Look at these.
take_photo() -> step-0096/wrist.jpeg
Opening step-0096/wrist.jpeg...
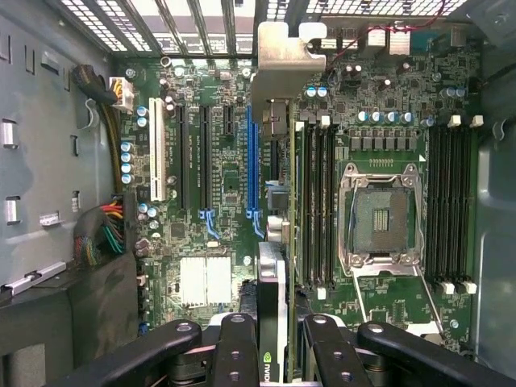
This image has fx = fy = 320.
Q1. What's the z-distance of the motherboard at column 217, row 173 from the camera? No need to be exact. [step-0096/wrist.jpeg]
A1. About 28 centimetres from the camera.

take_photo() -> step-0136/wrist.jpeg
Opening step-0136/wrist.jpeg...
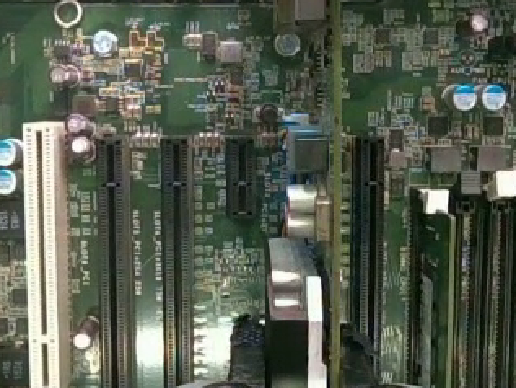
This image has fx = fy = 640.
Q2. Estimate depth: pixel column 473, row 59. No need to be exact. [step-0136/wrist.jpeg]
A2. It's 21 centimetres away.

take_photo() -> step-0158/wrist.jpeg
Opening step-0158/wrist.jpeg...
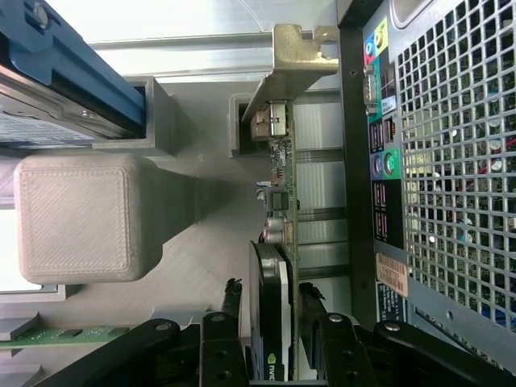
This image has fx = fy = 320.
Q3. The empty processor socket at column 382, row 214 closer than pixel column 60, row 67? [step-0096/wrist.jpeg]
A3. No

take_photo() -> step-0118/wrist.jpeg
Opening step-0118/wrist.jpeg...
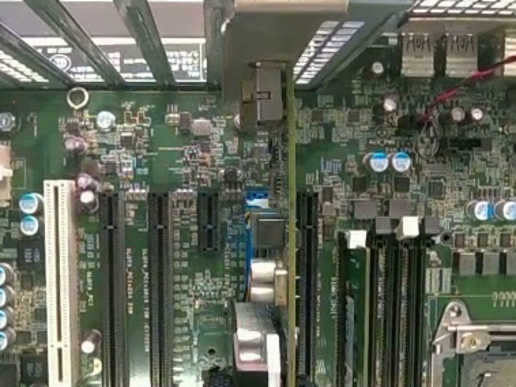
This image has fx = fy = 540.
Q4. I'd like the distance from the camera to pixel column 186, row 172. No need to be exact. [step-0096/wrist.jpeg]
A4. It's roughly 28 centimetres from the lens.

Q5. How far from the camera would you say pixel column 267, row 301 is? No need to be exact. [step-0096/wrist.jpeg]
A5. It's about 13 centimetres away.

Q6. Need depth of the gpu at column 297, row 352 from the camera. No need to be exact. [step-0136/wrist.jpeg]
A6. Maybe 13 centimetres.

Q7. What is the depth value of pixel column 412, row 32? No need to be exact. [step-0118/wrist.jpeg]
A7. That's 22 centimetres.

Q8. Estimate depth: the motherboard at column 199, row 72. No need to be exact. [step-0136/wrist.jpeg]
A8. Looks like 20 centimetres.

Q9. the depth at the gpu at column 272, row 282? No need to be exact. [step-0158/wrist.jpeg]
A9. About 13 centimetres from the camera.

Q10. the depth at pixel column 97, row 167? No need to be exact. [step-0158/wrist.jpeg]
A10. Its depth is about 7 centimetres.

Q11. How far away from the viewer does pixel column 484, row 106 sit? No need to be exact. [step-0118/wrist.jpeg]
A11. Roughly 24 centimetres from the viewpoint.

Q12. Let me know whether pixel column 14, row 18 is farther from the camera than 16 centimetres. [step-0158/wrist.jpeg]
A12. No

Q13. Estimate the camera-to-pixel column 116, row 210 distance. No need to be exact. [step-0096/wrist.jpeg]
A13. Close to 25 centimetres.

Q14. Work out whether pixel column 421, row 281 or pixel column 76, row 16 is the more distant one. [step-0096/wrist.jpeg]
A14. Pixel column 421, row 281 is more distant.

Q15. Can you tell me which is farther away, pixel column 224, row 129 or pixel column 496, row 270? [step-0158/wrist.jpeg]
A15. The more distant is pixel column 224, row 129.

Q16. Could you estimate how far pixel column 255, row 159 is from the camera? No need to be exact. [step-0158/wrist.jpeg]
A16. It's about 21 centimetres away.

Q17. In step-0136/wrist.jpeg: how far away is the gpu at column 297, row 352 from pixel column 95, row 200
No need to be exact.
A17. roughly 10 centimetres

